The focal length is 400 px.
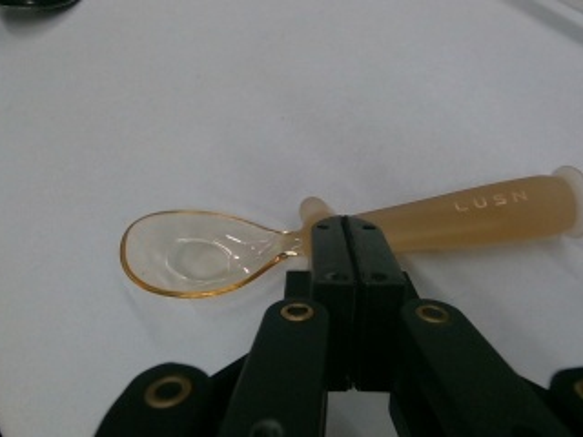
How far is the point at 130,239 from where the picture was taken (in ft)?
0.425

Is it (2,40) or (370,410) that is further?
(2,40)

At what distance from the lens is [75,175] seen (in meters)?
0.143

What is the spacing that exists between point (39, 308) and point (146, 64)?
10.1 centimetres

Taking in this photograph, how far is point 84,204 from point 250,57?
0.084 meters

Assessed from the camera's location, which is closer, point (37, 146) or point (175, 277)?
point (175, 277)

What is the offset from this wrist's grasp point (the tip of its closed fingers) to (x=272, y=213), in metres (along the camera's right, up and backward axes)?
(-0.018, 0.008, -0.017)

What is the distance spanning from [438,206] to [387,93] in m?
0.064

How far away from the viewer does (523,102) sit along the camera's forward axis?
13.8 centimetres

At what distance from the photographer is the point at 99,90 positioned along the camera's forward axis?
160mm

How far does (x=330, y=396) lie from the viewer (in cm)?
9.6

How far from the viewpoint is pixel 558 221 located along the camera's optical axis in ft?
0.366

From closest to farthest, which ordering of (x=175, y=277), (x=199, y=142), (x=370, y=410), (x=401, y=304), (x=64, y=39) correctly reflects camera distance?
(x=401, y=304), (x=370, y=410), (x=175, y=277), (x=199, y=142), (x=64, y=39)

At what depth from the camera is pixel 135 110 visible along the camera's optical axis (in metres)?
0.153

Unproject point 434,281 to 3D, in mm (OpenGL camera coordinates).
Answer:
(39, -17, -107)

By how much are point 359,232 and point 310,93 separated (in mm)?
78

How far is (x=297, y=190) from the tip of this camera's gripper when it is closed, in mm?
27

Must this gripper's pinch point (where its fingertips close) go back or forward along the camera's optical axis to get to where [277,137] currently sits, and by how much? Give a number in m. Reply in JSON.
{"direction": "forward", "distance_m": 0.030}

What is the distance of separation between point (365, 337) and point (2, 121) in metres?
0.164

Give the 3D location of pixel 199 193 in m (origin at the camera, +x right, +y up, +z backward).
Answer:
(-0.031, 0.008, -0.134)

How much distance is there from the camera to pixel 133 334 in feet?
0.382

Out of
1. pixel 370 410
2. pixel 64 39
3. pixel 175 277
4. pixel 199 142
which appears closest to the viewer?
pixel 370 410

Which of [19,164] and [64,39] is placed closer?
[19,164]

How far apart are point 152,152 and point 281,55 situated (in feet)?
0.209

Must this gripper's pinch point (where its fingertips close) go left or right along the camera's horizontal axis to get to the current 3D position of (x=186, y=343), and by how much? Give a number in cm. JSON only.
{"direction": "left", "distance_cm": 4.2}

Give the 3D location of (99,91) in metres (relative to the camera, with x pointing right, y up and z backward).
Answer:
(-0.076, 0.050, -0.159)

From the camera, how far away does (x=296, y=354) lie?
56 mm
